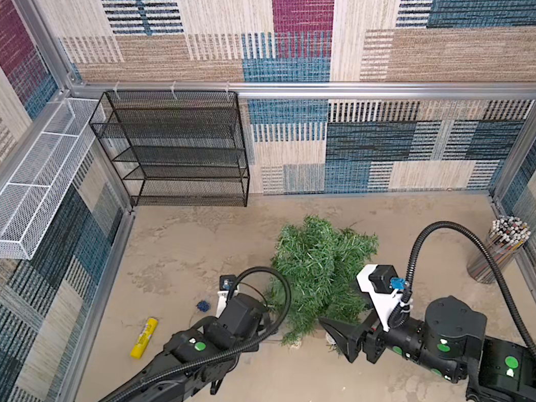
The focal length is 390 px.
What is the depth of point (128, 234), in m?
1.163
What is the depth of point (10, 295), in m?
0.765
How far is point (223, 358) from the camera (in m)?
0.547
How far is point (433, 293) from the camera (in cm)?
100.3
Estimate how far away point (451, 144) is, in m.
1.141
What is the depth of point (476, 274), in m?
1.023
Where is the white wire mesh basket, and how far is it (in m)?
(12, 229), 0.709 m
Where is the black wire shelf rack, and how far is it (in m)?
(166, 148), 1.131 m
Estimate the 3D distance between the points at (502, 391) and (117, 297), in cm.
91.4
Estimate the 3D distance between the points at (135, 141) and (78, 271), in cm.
39.0
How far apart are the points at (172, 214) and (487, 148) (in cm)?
97.5
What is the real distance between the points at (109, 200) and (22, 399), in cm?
58.6
